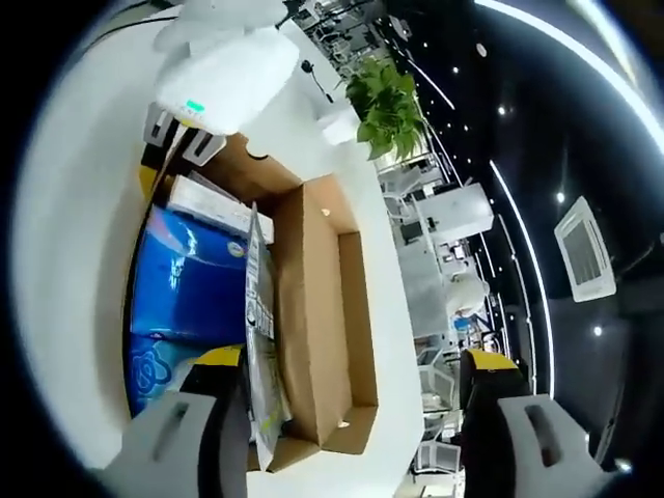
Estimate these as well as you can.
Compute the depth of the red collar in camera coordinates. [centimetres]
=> not in this picture
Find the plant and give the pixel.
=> 389,104
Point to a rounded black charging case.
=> can't see any rounded black charging case
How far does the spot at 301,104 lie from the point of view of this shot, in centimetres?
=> 53.3
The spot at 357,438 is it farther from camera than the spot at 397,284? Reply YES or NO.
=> NO
